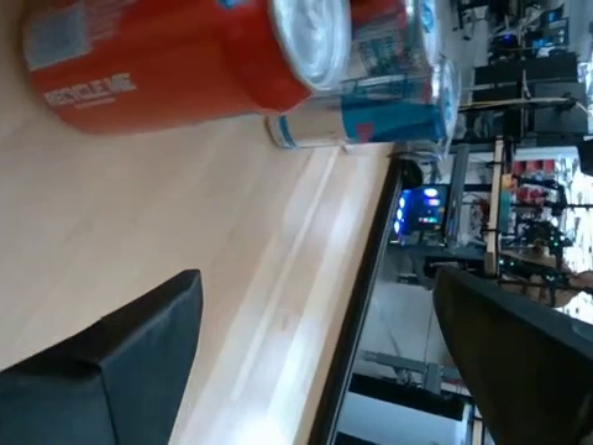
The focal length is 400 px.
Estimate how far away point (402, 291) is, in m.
3.85
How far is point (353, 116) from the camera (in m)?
0.29
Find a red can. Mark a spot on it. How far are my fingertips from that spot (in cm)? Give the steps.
Where the fingertips would meet: at (317, 290), depth: about 10.9 cm
Red can: at (143, 66), depth: about 13.4 cm
Forward = object depth - fingertip depth = 13.4 - 10.9 = 2.5 cm
Right of the fingertips: about -5.6 cm
Down from the fingertips: about -7.1 cm
Total distance = sqrt(forward^2 + right^2 + down^2) = sqrt(2.5^2 + (-5.6)^2 + (-7.1)^2) = 9.4 cm
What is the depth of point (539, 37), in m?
4.07
